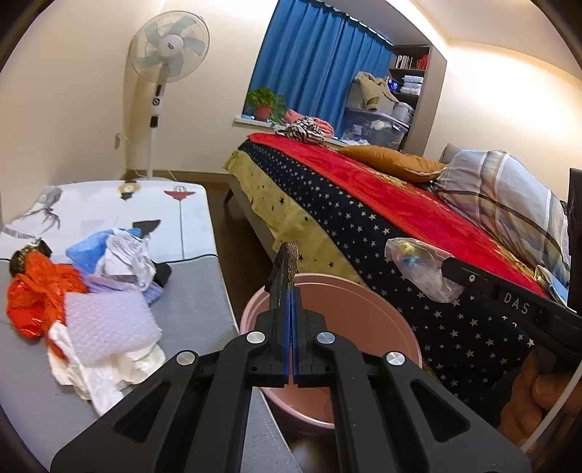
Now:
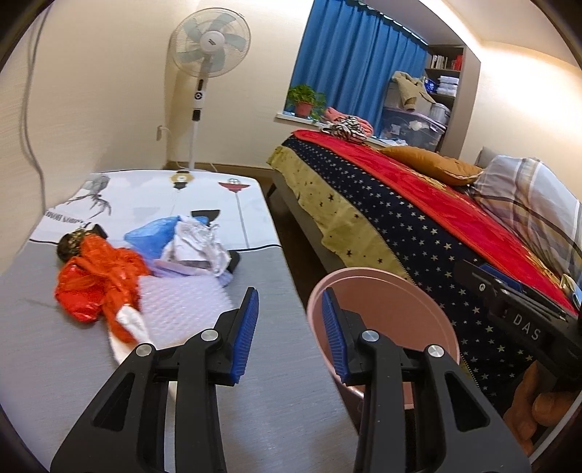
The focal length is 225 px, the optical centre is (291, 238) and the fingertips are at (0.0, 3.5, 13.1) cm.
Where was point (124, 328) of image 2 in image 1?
[55, 344]
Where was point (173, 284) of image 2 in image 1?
[96, 300]
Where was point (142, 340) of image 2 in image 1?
[70, 356]
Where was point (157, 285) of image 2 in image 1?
[81, 301]
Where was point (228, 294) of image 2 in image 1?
[152, 309]
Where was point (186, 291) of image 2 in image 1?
[108, 308]
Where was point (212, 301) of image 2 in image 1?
[135, 317]
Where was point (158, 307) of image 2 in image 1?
[80, 324]
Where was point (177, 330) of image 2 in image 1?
[98, 347]
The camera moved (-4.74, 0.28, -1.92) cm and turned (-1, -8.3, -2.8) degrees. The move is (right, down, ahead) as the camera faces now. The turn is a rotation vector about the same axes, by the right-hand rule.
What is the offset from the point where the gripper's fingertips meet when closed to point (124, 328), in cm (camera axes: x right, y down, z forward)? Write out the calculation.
In image 1: (55, 344)
Lens distortion: too large to triangulate
Estimated depth ~ 13.9 cm
Right of the camera ~ -14.0 cm
Down from the camera ~ 7.6 cm
Offset = (right, down, depth) - fingertips = (-14.0, 7.6, 13.9) - (0.0, 3.5, 13.1) = (-14.0, 4.1, 0.8) cm
Between the fingers? no
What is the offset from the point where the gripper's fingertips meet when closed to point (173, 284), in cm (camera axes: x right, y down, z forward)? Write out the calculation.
In image 1: (96, 300)
Lens distortion: too large to triangulate
Estimated depth ~ 18.3 cm
Right of the camera ~ -10.8 cm
Down from the camera ~ 4.3 cm
Offset = (right, down, depth) - fingertips = (-10.8, 4.3, 18.3) - (0.0, 3.5, 13.1) = (-10.8, 0.8, 5.2) cm
Between the fingers? no
